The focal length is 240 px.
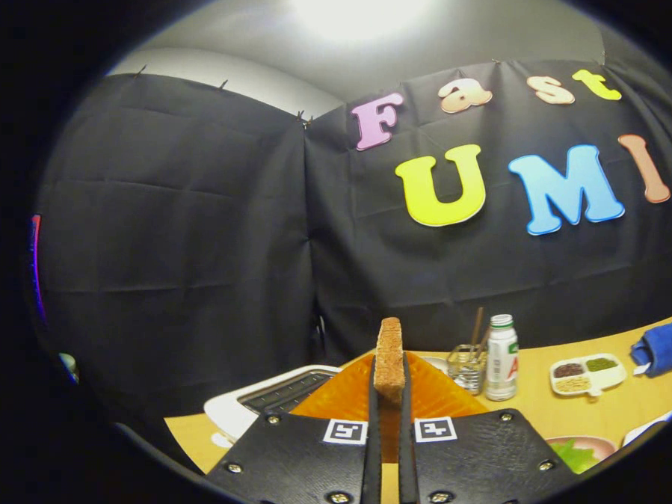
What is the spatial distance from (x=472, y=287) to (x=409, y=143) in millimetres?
662

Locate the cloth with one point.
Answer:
(670, 343)

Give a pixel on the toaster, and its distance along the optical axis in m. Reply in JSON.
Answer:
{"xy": [257, 401], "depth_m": 0.220}

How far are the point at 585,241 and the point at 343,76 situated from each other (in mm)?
2173

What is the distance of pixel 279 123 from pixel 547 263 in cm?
136.9

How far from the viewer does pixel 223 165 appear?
0.874 meters

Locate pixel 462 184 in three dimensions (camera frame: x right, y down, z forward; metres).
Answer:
(0.404, -0.263, 0.701)

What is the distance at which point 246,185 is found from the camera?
941 millimetres

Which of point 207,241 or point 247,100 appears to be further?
point 247,100

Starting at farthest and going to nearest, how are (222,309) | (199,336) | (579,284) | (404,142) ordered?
(404,142), (222,309), (199,336), (579,284)

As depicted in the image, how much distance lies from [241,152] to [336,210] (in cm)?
53.2

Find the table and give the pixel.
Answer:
(578, 413)

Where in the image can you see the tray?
[288, 389]

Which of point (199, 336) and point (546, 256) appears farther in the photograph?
point (199, 336)

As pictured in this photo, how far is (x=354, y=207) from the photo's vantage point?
97.2 cm

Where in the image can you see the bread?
(389, 357)

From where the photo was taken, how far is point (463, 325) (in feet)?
2.186

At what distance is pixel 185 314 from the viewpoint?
2.240ft

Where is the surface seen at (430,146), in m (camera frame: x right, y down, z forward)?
(0.331, -0.456, 0.786)

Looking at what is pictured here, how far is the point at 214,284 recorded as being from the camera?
783 millimetres

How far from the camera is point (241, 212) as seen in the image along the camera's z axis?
2.982ft

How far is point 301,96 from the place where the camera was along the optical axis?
5.085ft
